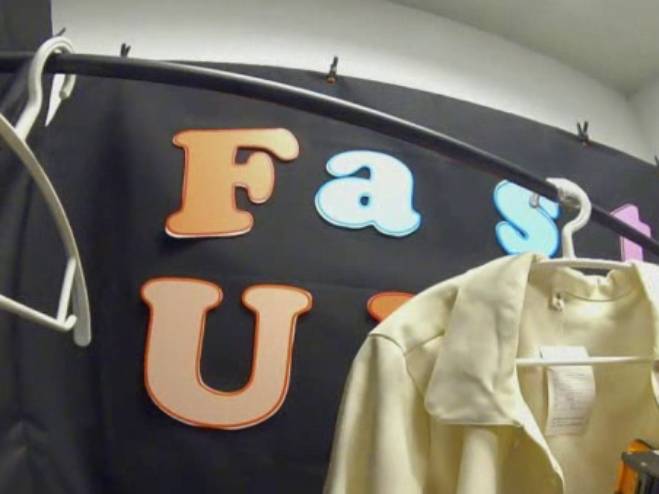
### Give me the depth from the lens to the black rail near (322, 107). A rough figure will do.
~338 millimetres

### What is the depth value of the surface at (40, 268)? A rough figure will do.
~847 millimetres

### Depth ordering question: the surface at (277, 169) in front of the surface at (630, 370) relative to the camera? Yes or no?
no

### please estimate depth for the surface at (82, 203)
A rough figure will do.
~945 millimetres

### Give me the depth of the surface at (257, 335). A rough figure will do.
~859 millimetres

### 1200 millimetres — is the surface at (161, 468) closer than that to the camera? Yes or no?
yes

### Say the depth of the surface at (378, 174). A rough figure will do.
~1081 millimetres

